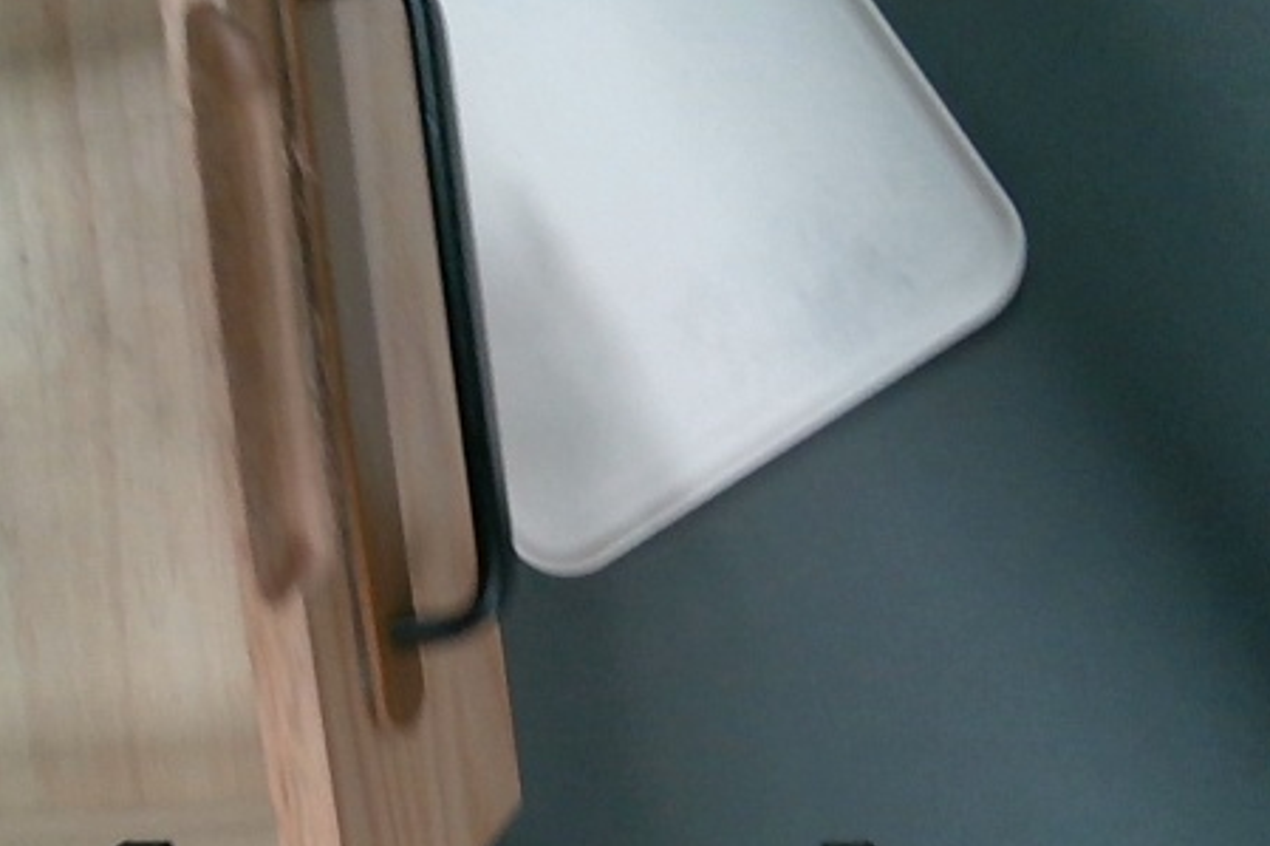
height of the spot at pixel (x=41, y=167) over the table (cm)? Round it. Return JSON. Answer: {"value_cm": 21}
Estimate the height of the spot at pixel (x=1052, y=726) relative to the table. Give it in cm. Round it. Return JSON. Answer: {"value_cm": 0}
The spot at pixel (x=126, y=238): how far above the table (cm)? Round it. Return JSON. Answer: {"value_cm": 21}
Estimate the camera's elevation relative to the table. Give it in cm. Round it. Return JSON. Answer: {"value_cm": 51}
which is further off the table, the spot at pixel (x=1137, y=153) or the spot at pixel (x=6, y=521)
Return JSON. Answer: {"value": "spot at pixel (x=6, y=521)"}
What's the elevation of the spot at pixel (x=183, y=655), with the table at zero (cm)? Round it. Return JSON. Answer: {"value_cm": 22}
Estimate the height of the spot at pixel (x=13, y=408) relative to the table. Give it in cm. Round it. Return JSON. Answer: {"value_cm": 22}
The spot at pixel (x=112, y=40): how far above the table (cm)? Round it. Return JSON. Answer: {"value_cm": 22}
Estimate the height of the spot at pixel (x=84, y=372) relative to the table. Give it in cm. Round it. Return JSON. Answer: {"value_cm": 22}
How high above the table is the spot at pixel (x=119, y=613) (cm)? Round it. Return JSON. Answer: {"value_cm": 22}
